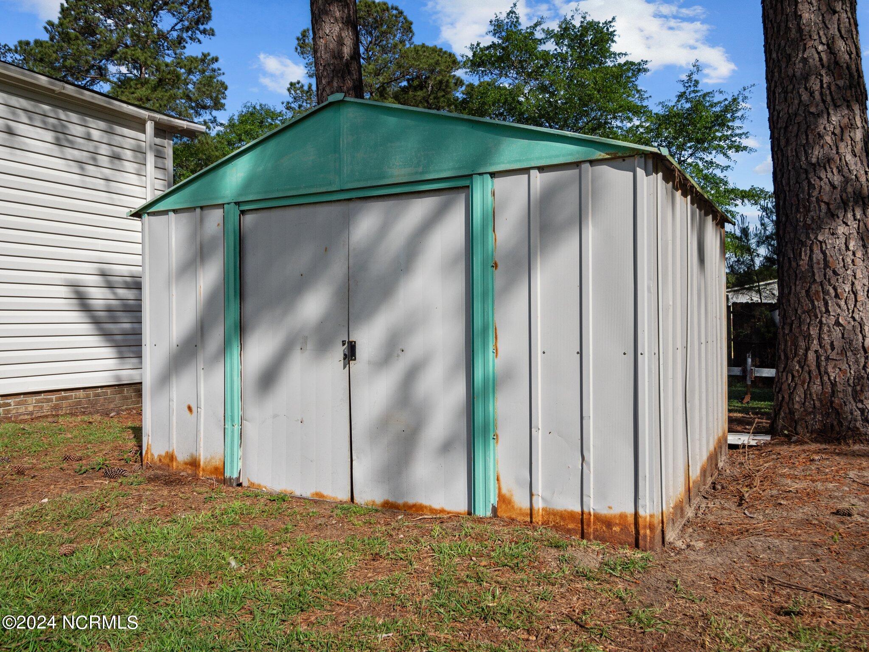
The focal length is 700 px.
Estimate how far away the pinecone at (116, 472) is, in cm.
405.1
